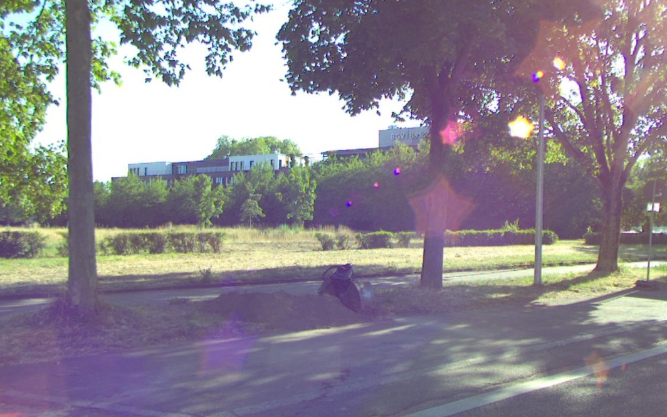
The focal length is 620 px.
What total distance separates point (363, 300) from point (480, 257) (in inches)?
513

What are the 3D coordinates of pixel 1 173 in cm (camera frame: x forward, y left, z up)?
(1731, 955, 97)

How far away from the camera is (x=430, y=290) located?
1316 cm

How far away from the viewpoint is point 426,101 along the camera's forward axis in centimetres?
1568

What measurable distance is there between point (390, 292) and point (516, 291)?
10.8ft

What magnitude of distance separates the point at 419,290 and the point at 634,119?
9896 millimetres

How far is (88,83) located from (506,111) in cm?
1404

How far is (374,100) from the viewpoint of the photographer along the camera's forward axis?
11.8 m

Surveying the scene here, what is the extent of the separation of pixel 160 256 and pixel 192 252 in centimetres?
200

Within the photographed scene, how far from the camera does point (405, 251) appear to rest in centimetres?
2396

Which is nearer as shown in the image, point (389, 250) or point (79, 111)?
point (79, 111)

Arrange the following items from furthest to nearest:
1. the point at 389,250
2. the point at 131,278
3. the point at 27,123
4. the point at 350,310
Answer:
the point at 389,250 > the point at 131,278 > the point at 27,123 > the point at 350,310

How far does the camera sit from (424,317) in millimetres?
10417

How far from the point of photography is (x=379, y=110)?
13463 mm

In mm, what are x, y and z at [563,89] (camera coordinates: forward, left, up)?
(22505, -7991, 3976)

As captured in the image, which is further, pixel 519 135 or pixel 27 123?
pixel 519 135

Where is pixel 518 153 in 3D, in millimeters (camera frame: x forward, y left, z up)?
(18690, -5382, 1527)

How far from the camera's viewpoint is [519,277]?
1696 cm

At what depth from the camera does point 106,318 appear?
25.7 ft

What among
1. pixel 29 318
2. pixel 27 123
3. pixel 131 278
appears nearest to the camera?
pixel 29 318

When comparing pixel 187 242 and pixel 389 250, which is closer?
pixel 187 242

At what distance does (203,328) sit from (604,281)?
12580mm

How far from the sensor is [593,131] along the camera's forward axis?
2071 centimetres
